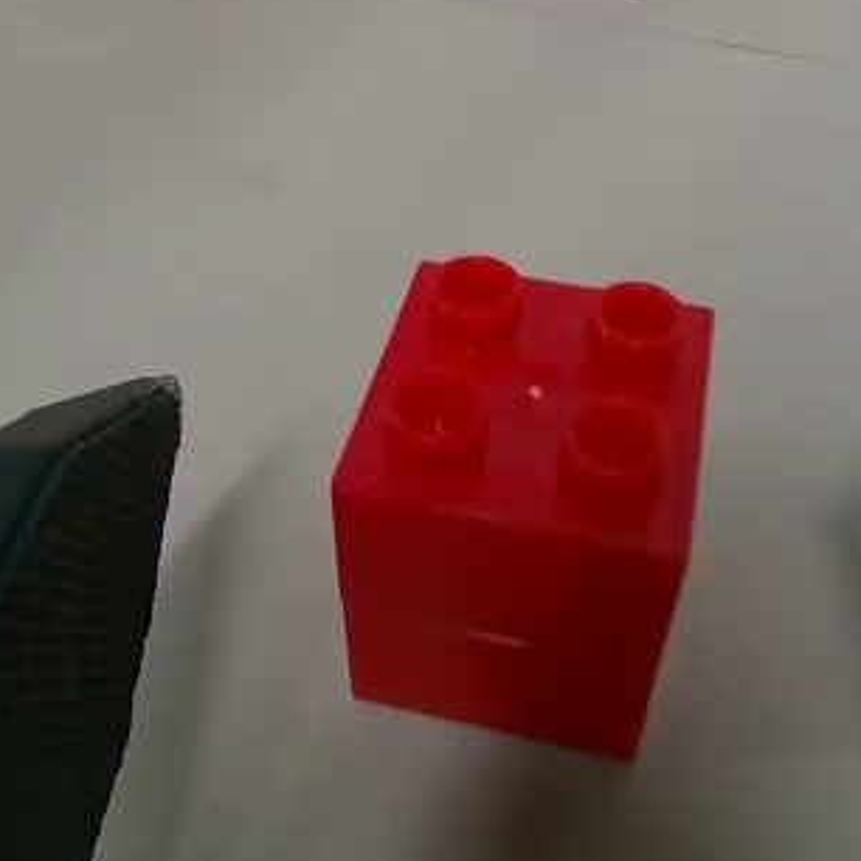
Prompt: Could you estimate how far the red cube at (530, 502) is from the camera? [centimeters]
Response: 9.6 cm

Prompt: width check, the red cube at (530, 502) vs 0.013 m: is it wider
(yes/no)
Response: Yes

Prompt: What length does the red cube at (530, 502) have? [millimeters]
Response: 47 mm

